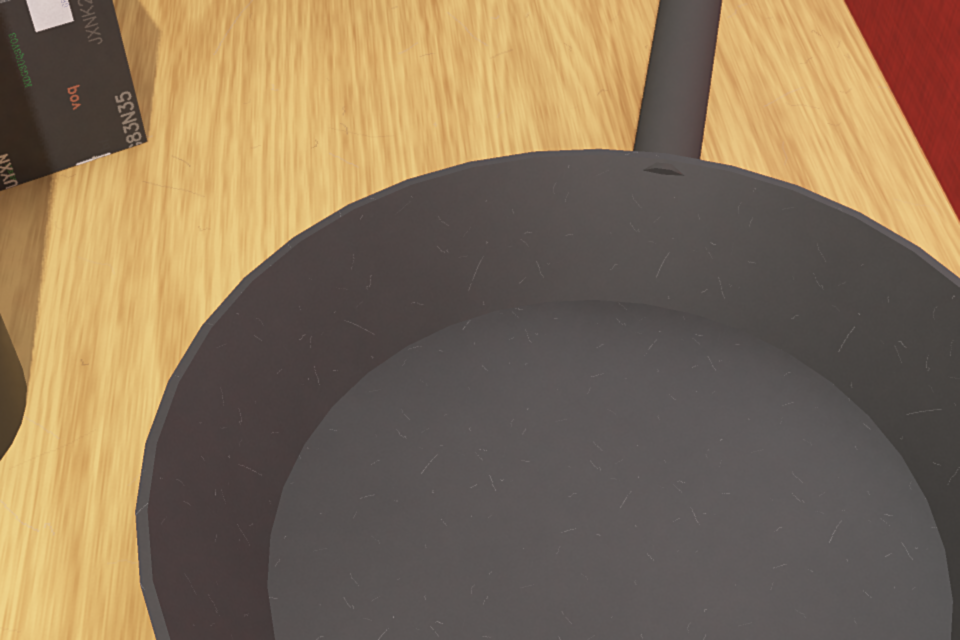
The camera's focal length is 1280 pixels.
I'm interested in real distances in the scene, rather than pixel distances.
Query: From the spot at column 106, row 412, how far is the spot at column 52, row 439?
Result: About 0.018 m, straight-line.
Query: Which one is closer to the lens, the spot at column 613, row 296 or the spot at column 632, row 523, in this image?
Result: The spot at column 632, row 523 is closer to the camera.
Query: What distance separates the spot at column 1, row 216 from the camera?
Result: It's 0.453 m away.
Query: The spot at column 52, row 439 — depth?
Result: Looks like 0.385 m.
Query: The spot at column 613, row 296 to the spot at column 632, row 523, how far?
Result: It's about 0.087 m.
